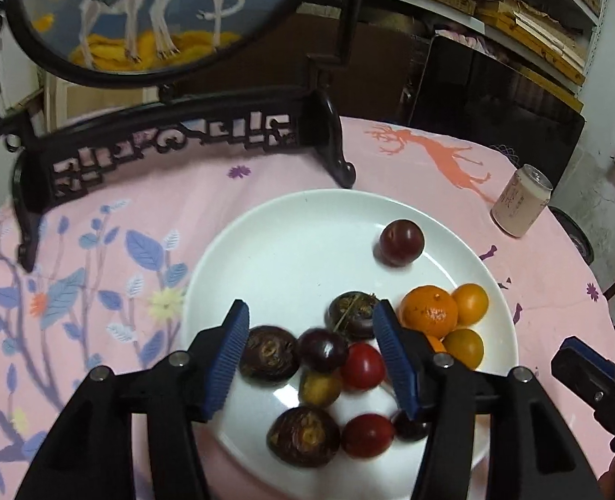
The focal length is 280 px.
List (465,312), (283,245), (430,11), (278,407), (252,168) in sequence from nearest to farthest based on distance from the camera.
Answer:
(278,407), (465,312), (283,245), (252,168), (430,11)

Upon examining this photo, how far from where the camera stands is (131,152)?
0.252 metres

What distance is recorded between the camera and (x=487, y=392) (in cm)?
6.6

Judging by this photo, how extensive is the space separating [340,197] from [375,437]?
201 mm

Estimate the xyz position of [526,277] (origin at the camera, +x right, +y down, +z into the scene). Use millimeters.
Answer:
(269, 39, 272)

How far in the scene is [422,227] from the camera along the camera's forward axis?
0.259m

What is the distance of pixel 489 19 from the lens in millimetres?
624

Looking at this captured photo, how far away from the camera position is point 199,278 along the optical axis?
0.589 ft

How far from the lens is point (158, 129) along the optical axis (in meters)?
0.243

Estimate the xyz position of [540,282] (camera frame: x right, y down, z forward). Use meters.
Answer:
(0.298, 0.048, 0.271)

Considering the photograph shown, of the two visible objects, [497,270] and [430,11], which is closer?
[497,270]

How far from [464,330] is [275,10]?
32.8 centimetres

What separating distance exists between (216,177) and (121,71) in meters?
0.160

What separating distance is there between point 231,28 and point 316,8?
31.86 inches

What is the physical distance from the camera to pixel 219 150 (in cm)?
32.6

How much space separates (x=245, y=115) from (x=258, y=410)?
0.908 ft

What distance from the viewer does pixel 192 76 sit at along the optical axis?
0.717 ft

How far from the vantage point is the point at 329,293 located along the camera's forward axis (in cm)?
22.4

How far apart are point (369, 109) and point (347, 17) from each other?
0.781m

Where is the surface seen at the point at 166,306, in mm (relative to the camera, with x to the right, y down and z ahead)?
(-107, 45, 195)

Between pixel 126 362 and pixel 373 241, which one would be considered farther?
pixel 373 241

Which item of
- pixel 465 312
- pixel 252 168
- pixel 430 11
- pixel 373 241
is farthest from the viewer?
pixel 430 11

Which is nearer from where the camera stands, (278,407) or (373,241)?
(278,407)
